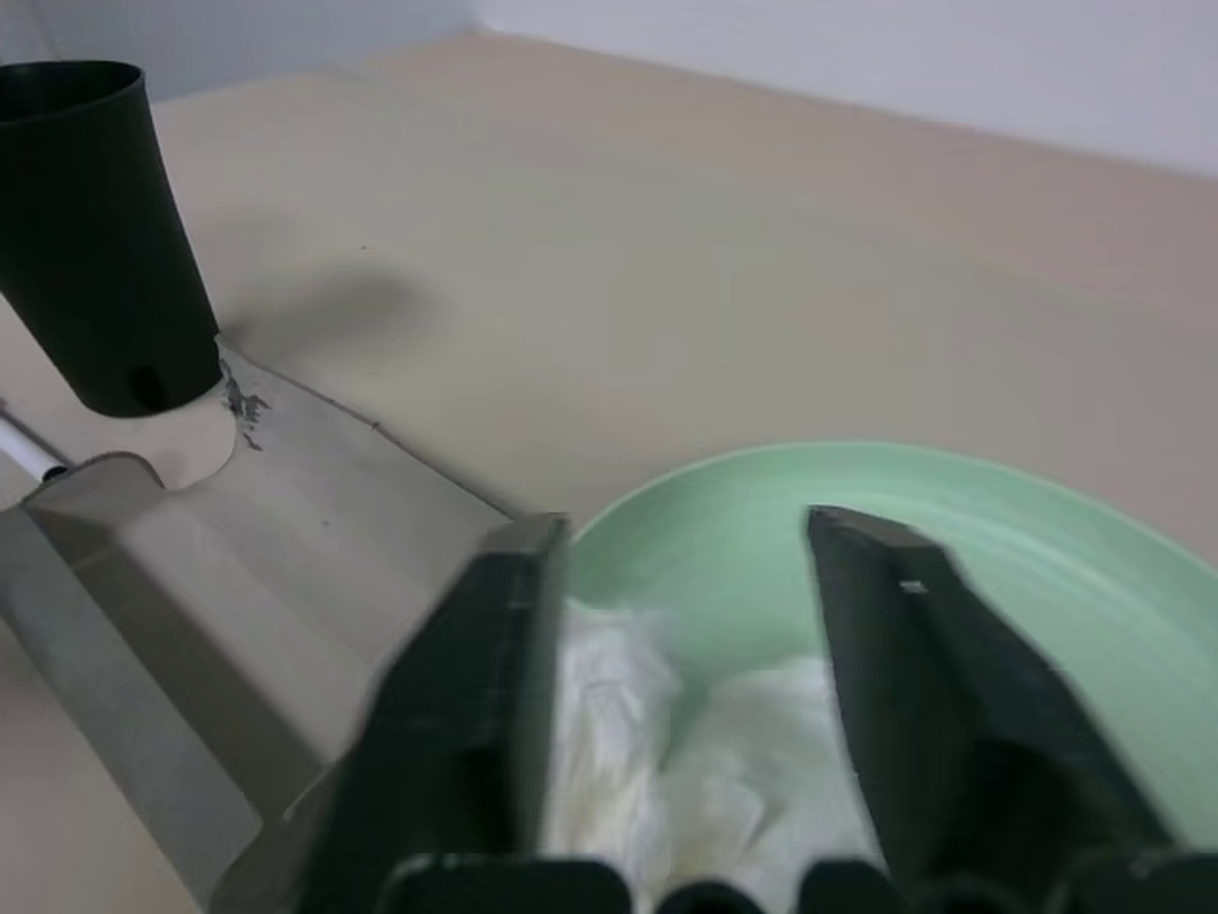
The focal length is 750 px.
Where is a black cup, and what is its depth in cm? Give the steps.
Position in the image: (99, 275)
Edges: (37, 62), (139, 414)
Span in the image = √((139 - 37)² + (414 - 62)²) = 366 px
Real span ≈ 13.3 cm
Depth = focal length × real span / span in the image = 750 × 13.3 / 366 = 27.3 cm
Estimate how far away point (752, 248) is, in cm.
39.5
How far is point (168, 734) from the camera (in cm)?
16.5
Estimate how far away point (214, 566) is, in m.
0.236
